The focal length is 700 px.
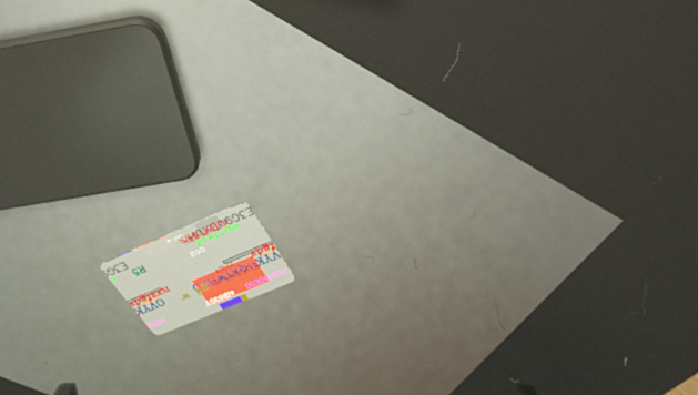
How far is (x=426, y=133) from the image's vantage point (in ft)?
1.067

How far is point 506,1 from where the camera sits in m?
0.296

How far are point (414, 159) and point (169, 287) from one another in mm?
143

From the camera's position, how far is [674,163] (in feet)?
1.123

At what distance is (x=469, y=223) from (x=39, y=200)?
0.207 meters

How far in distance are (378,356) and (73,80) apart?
0.721ft

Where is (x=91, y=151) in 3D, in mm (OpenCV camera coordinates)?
(-116, -21, 310)

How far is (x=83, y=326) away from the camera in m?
0.373

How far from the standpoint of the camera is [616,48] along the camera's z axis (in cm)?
31.0

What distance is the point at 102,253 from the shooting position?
34.9 cm

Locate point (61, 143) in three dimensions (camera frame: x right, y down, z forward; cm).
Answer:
(-12.8, -2.4, 30.7)

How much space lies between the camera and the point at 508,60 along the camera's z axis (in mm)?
309

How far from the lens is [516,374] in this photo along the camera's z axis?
1.347 feet
